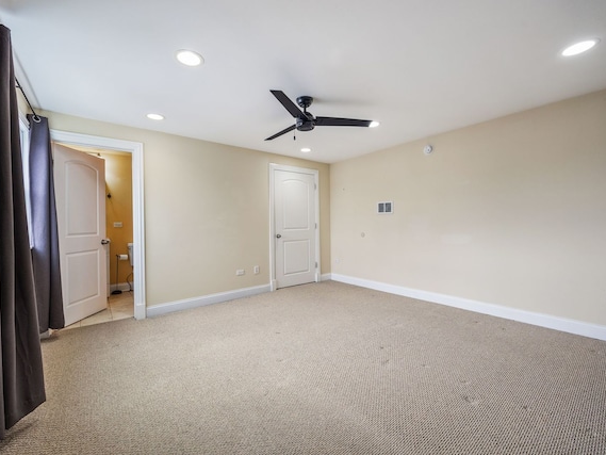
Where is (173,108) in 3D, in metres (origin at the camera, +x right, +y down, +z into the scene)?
(-1.41, -1.29, 2.87)

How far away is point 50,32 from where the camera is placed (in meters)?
1.73

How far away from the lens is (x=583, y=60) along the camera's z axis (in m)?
2.14

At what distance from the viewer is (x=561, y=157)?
2904 mm

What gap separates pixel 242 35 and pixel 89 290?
12.1ft

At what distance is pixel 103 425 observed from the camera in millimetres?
1610

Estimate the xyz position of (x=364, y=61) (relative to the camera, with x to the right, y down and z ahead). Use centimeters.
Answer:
(48, -130, 209)

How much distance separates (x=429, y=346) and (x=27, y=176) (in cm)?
446

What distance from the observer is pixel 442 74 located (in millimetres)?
2274

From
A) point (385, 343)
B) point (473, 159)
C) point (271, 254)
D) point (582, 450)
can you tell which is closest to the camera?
point (582, 450)

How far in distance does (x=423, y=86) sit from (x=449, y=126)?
4.42 feet

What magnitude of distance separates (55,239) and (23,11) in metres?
2.14

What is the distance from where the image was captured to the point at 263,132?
3649 millimetres

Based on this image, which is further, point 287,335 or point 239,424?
point 287,335

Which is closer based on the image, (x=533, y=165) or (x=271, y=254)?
(x=533, y=165)

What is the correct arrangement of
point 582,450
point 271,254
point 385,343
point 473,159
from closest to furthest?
point 582,450 < point 385,343 < point 473,159 < point 271,254

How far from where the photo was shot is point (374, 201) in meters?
4.83

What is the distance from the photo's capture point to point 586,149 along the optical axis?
109 inches

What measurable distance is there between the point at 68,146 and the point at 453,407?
488 centimetres

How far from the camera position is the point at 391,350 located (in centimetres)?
254

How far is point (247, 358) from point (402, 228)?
315 centimetres

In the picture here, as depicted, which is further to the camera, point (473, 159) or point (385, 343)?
point (473, 159)

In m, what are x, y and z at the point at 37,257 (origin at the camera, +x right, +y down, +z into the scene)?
(-2.69, 0.30, 2.68)
